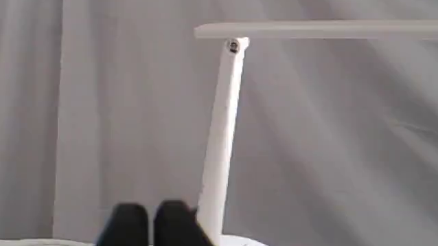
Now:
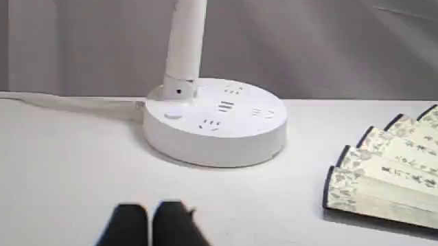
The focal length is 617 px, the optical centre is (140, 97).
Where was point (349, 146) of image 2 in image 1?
out of view
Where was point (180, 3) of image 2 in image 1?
[206, 189]
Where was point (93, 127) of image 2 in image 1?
out of view
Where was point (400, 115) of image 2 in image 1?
out of view
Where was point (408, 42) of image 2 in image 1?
[422, 154]
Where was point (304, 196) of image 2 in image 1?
out of view
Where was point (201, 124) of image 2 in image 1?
out of view
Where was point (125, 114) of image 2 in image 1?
out of view
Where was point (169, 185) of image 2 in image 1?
out of view
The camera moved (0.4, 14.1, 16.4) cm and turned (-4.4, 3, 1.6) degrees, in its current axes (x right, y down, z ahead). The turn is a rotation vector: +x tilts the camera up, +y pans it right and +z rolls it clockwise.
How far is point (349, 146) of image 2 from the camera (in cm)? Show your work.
Match in image 1: out of view, so can't triangulate
Depth by eye ≈ 60.0 cm
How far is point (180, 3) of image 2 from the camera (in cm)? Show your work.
Match in image 1: (206, 189)
Lens distortion: small
With the camera's turn undone = (206, 189) rotated by (4.4, -3, -1.6) degrees = (175, 139)
Disparity in y = 139 - 3 = 136 px
Pixels from centre = 139 - 97 = 42 px
Depth = (focal length · move down - pixels from centre · move ahead) / disparity = (617 · 14.1 - 42 · 16.4) / 136 = (8699.7 - 688.8) / 136 = 8010.9 / 136 = 58.9 cm
